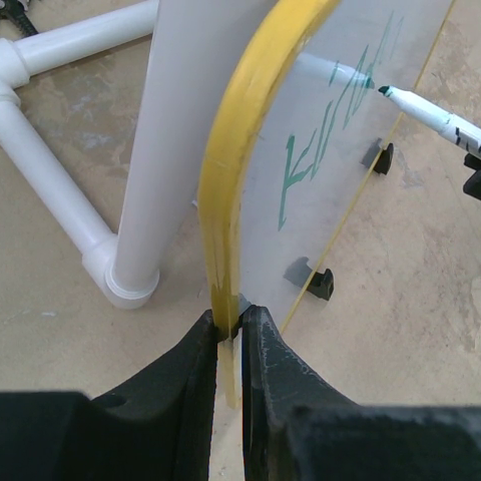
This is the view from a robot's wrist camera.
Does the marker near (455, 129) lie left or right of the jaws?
Right for the marker near (455, 129).
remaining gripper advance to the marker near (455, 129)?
Estimated 7.0 cm.
